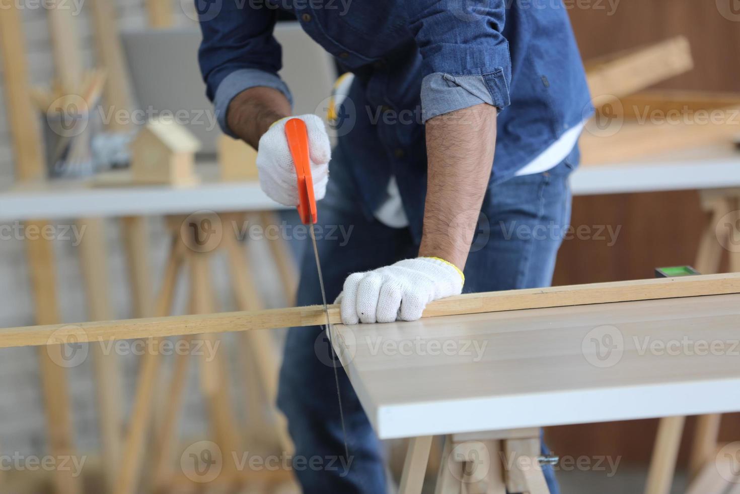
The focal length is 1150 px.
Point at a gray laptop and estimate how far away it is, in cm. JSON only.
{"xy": [187, 85], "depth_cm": 215.6}
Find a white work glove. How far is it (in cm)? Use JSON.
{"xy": [397, 290], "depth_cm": 122.2}
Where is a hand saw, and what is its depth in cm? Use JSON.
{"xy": [308, 219], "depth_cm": 131.7}
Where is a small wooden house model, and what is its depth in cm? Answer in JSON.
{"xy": [164, 154], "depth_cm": 196.3}
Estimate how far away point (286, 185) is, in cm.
142.0
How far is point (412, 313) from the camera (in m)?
1.238
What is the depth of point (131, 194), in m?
1.938
